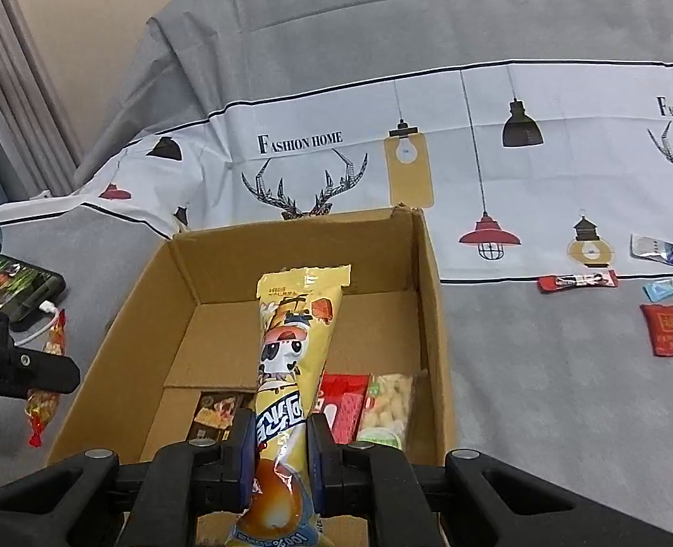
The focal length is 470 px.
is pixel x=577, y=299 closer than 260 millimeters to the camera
nope
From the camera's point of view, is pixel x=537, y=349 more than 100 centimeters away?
nope
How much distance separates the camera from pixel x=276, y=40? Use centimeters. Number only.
67.2
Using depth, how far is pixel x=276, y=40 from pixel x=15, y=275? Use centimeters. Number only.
50.7
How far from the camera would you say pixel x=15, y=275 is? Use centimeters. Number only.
43.4
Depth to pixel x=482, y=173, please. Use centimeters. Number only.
62.3
